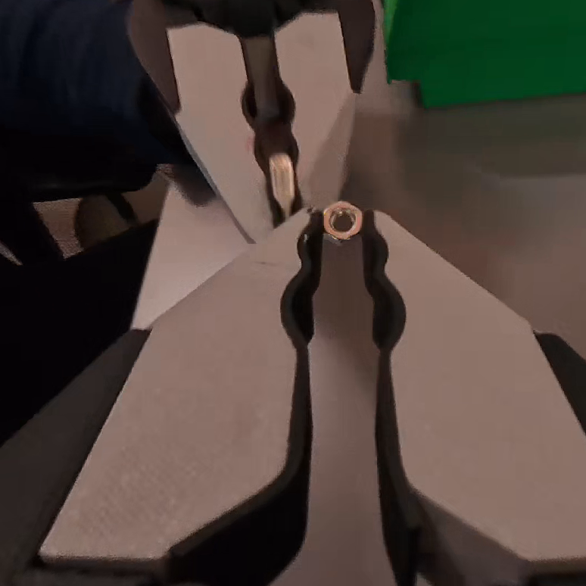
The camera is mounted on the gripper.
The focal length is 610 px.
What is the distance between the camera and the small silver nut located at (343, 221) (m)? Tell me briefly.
0.145 m.
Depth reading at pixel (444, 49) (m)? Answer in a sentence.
I'd say 0.292 m.
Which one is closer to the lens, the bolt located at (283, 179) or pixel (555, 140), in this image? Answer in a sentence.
That would be the bolt located at (283, 179).
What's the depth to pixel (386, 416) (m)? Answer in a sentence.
It's about 0.081 m away.
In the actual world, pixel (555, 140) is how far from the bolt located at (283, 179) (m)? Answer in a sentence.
I'd say 0.201 m.
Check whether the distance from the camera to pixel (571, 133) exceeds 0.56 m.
No.
